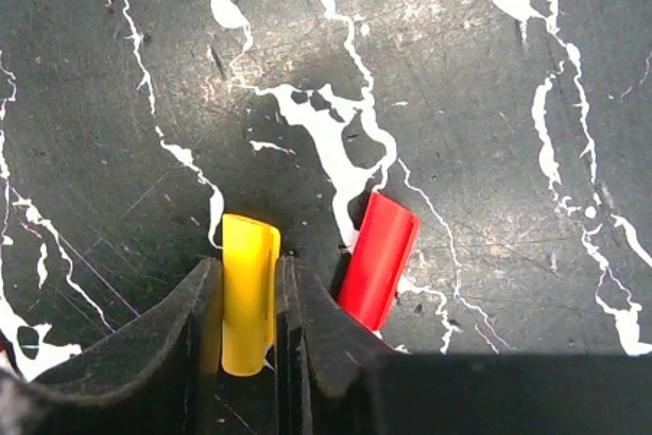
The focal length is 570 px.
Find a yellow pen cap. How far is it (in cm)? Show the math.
Location: (247, 312)
Endpoints: (249, 376), (251, 219)
Size in pixels = sqrt((251 - 249)^2 + (376 - 219)^2) = 157 px
True size ≈ 4.3 cm
Depth = focal length * true size / size in pixels = 570 * 4.3 / 157 = 15.6 cm
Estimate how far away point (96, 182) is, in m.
0.150
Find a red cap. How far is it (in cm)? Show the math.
Location: (379, 262)
Endpoints: (348, 252), (403, 271)
Size in pixels = sqrt((403 - 348)^2 + (271 - 252)^2) = 58 px
True size ≈ 1.5 cm
Depth = focal length * true size / size in pixels = 570 * 1.5 / 58 = 14.7 cm
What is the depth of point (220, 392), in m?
0.159
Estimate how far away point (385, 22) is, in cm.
14.1
